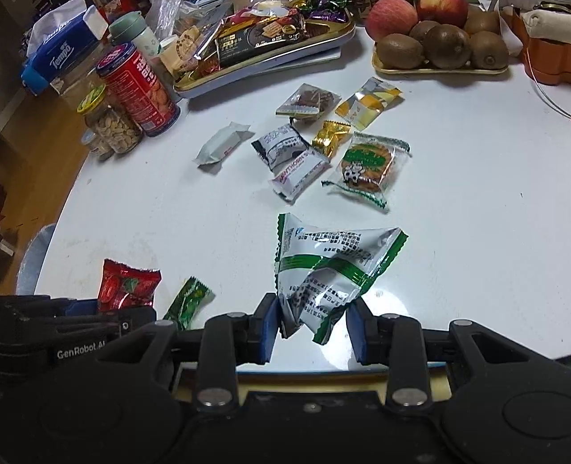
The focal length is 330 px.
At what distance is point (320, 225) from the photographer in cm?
32.1

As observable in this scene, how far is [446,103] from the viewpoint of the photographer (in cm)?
33.9

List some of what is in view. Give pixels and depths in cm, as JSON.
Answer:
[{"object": "loose snacks", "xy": [308, 155], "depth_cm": 35.2}, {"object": "green-and-white packet", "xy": [333, 266], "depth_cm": 13.5}]

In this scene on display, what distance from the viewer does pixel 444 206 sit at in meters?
0.281

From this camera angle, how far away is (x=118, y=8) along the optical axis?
201.3 cm

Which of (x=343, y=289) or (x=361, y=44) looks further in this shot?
(x=361, y=44)

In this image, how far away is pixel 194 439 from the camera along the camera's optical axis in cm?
4.7

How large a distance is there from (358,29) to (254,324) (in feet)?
1.806

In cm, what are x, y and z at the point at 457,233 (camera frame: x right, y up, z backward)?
(15.0, -0.2, -26.5)

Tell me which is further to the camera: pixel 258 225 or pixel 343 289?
pixel 258 225

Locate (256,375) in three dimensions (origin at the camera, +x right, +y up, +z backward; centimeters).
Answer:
(-2.5, -11.5, -24.9)

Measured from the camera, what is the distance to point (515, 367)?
0.056m

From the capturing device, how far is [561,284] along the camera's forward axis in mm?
204

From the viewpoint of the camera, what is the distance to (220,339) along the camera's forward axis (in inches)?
3.23

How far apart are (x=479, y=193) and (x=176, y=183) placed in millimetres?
371

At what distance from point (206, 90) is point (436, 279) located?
0.431 meters

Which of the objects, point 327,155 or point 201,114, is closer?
point 327,155

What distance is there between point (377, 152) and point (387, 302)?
0.145m
